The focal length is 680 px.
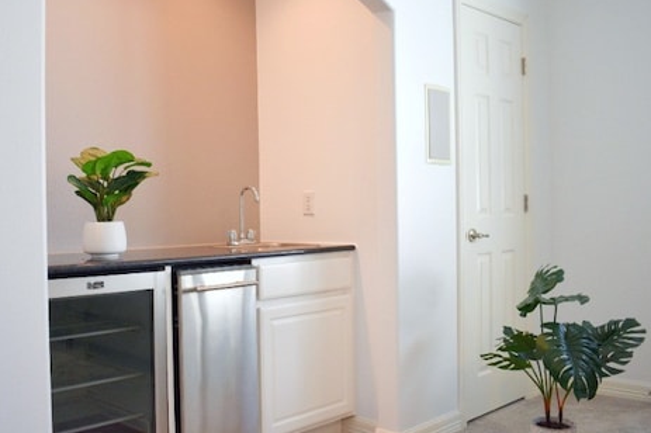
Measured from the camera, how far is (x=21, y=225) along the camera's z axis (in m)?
1.78

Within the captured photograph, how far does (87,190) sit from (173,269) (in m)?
0.46

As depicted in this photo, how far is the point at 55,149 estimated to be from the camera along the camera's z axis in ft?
9.64

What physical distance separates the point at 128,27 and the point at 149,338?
1.58 m

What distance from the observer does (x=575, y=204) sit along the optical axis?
4333 millimetres

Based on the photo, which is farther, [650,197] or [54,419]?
[650,197]

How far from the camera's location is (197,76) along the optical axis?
3.55 metres

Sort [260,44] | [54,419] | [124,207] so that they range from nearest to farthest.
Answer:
1. [54,419]
2. [124,207]
3. [260,44]

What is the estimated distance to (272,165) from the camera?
148 inches

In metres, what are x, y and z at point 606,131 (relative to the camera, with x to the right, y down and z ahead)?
(1.69, -0.51, 4.23)

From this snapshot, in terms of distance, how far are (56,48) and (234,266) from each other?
4.16 ft

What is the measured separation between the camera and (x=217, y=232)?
364cm

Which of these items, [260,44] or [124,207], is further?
[260,44]

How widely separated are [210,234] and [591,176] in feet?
7.73

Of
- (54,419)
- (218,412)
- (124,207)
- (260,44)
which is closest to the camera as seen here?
(54,419)

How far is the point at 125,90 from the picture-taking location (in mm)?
3220

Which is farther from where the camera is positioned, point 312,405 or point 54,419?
point 312,405

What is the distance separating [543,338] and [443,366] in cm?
64

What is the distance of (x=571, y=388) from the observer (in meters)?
2.84

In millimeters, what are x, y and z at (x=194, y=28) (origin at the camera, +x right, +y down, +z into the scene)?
(-687, -986, 3541)

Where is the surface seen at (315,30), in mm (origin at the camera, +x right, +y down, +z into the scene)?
(-52, -956, 3500)

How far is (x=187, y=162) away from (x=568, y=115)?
2418 mm

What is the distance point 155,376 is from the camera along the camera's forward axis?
252cm
